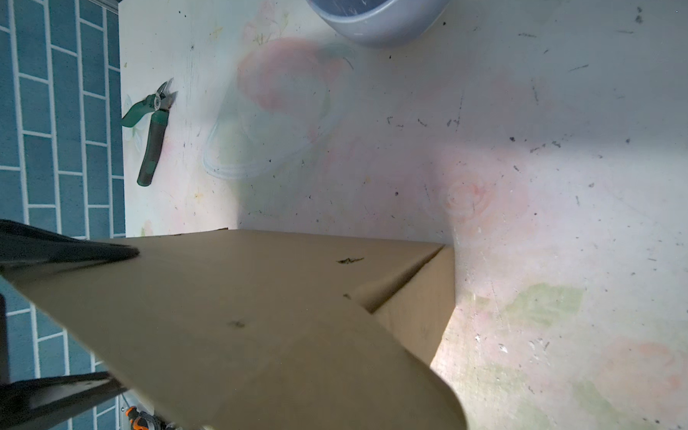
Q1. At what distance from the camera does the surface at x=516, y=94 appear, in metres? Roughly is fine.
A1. The camera is 0.19 m from the surface at x=516, y=94.

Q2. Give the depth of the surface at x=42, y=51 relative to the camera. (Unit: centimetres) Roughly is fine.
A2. About 50 cm from the camera.

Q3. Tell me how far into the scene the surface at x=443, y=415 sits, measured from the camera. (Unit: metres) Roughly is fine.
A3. Roughly 0.06 m from the viewpoint.

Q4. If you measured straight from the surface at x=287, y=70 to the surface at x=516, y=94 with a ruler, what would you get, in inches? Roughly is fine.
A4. I'd say 9 in.

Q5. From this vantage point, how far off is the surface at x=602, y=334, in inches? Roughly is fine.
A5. About 7 in.

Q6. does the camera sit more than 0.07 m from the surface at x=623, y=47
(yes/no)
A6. Yes.

